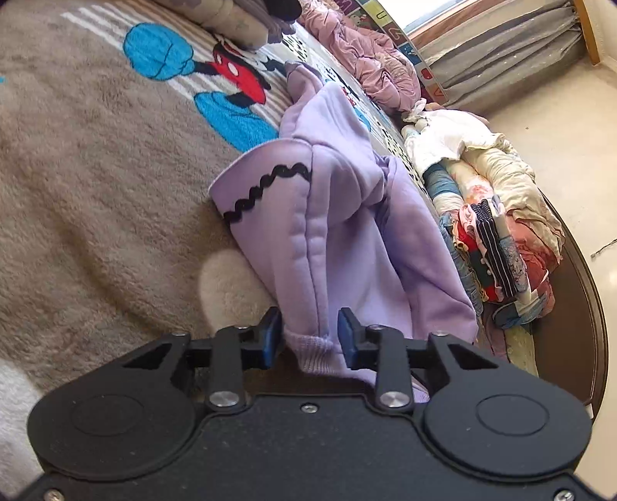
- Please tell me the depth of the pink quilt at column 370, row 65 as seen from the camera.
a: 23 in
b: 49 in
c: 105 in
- b
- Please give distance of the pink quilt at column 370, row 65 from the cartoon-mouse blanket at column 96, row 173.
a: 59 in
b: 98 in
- a
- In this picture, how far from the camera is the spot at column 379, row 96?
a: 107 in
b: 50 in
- b
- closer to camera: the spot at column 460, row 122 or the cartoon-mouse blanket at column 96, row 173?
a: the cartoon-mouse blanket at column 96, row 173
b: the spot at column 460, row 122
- a
